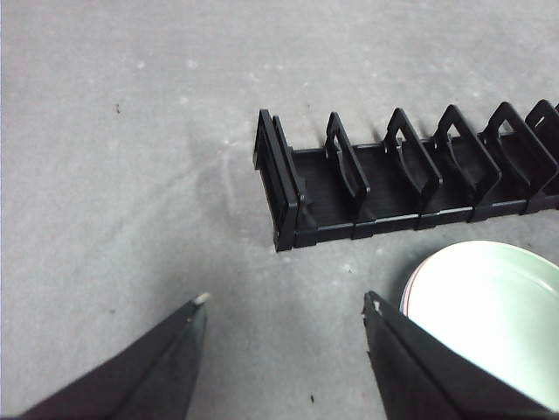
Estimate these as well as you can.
the rack at <402, 174> left/right from fingers	Right 13.0 centimetres.
approach-axis distance from fingertips to the rack at <402, 174>	33.0 centimetres.
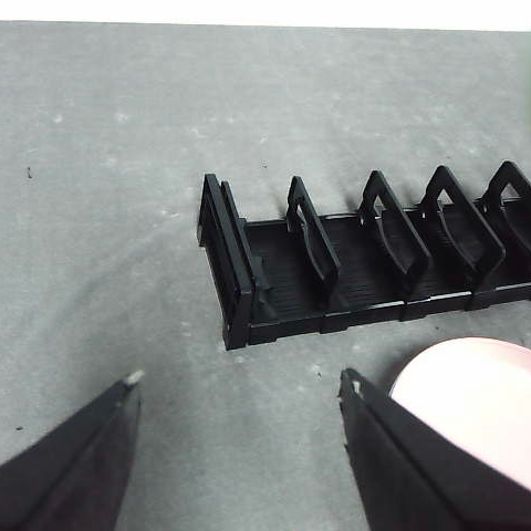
the pink plate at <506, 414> left/right from fingers	Right 20.6 centimetres.
approach-axis distance from fingertips to the rack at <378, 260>	32.4 centimetres.
